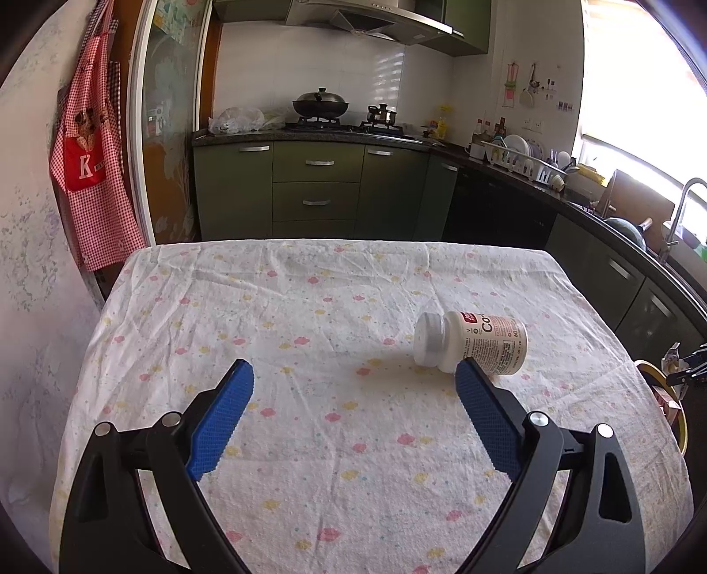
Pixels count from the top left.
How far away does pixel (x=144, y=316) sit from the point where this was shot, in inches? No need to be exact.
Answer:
8 in.
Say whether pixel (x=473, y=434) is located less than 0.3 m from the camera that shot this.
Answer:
Yes.
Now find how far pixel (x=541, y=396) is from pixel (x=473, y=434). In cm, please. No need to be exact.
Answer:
8 cm.
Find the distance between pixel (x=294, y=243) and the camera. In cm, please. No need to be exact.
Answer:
28 cm.
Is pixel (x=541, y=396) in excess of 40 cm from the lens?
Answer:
No.
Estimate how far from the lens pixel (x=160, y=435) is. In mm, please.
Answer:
56 mm.
